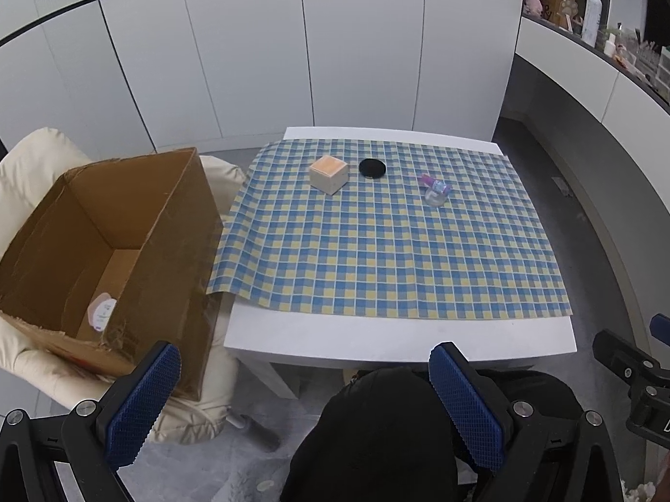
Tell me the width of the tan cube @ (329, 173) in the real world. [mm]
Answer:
74 mm.
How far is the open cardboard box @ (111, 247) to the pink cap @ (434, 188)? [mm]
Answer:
674 mm.
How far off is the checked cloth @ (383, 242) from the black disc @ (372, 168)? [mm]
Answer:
187 mm.
